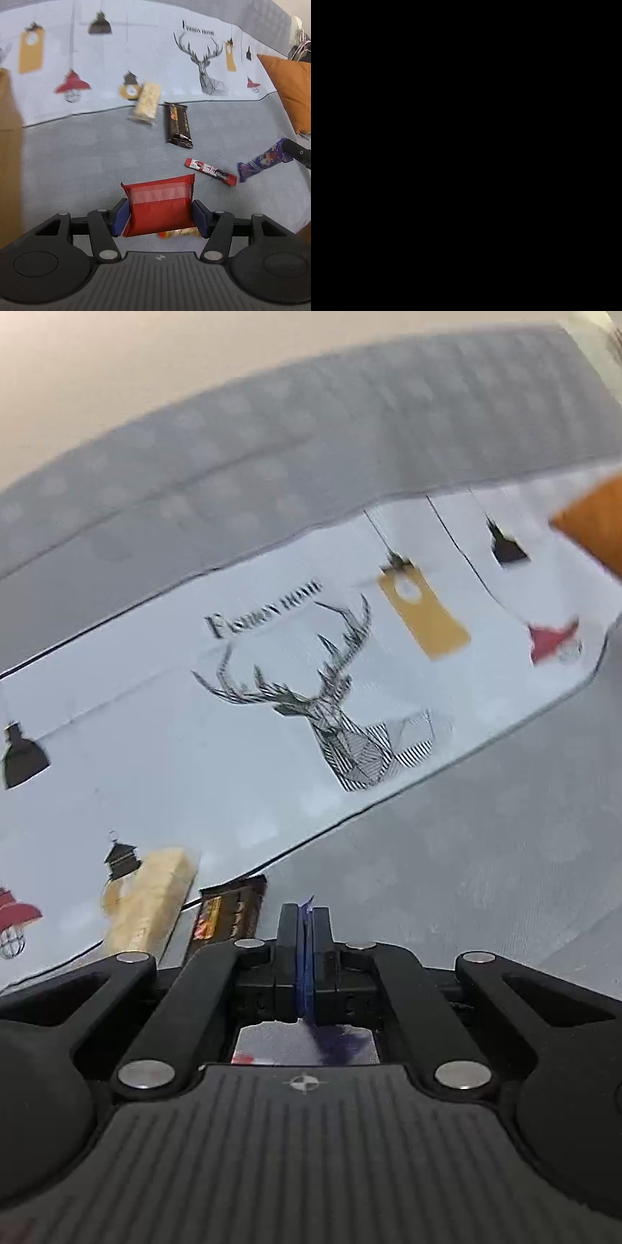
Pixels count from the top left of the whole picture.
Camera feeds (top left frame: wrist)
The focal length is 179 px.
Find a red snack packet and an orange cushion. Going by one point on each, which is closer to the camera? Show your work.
Red snack packet: at (159, 206), depth ≈ 13.3 cm
Orange cushion: at (308, 93), depth ≈ 54.7 cm
Depths: 13.3 < 54.7
Closer to the camera: red snack packet
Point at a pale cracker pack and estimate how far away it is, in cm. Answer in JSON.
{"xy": [146, 103], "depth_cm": 35.1}
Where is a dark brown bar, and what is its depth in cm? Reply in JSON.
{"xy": [178, 124], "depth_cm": 36.2}
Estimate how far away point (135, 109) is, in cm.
34.0
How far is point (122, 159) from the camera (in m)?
0.298
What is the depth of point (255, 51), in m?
0.625
